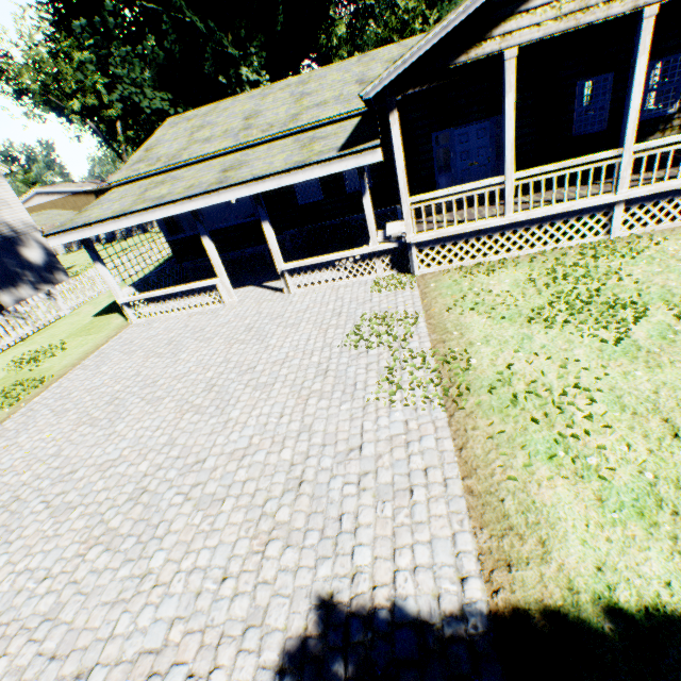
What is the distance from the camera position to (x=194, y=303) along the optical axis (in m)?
11.6

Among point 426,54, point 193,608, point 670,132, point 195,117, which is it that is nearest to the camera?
point 193,608

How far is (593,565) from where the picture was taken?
9.98 feet

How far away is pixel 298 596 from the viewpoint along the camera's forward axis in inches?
134

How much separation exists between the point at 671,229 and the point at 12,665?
45.7ft

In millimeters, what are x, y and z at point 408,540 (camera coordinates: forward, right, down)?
(3607, 716, 2114)

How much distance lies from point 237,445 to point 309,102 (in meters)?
12.8

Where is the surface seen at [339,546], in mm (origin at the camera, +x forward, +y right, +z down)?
(3721, -6, 2250)

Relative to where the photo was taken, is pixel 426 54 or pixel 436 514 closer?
pixel 436 514

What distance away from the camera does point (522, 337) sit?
6.11 metres

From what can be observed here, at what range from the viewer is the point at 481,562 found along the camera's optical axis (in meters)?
3.27

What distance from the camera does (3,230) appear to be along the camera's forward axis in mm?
19344

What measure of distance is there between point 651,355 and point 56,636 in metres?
8.25

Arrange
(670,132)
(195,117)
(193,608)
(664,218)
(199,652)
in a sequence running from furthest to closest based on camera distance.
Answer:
(195,117), (670,132), (664,218), (193,608), (199,652)

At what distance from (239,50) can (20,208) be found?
2428 centimetres

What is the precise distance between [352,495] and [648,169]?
12269 mm

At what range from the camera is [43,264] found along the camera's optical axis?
21172mm

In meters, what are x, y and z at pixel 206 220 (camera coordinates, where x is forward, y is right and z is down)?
(17.88, -7.01, -6.28)

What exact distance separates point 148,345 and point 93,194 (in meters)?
62.3

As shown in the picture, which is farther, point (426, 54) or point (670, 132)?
point (670, 132)

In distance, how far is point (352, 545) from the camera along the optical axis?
3.70 meters

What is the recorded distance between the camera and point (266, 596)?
11.4 feet

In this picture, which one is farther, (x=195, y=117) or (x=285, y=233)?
(x=195, y=117)
